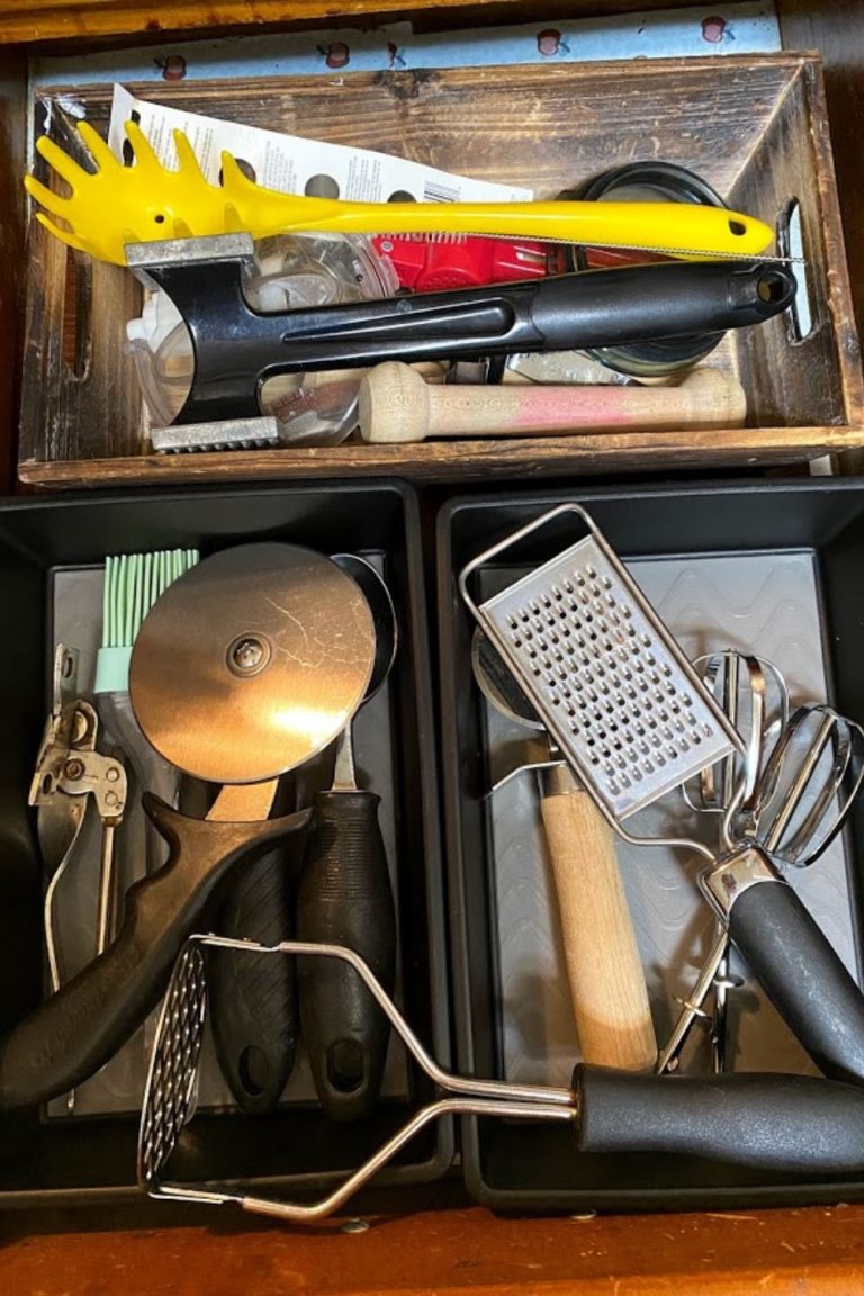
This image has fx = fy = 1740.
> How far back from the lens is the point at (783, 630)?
Around 29.4 inches.
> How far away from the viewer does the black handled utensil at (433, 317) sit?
Around 26.8 inches.
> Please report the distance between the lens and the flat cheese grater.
Around 26.6 inches.
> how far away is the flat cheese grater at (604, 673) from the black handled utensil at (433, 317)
Around 6.1 inches.
